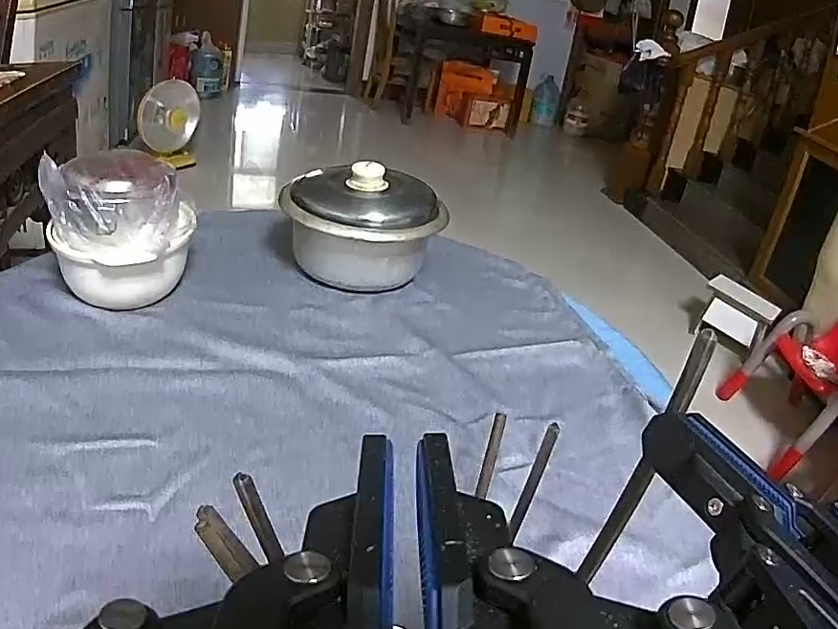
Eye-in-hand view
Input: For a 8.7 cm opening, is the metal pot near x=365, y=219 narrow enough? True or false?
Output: False
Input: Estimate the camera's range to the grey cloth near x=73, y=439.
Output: ~45.5 cm
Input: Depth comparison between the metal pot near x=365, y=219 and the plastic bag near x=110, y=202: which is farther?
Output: The metal pot
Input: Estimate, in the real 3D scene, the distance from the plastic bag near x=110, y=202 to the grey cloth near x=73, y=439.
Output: ~25.3 cm
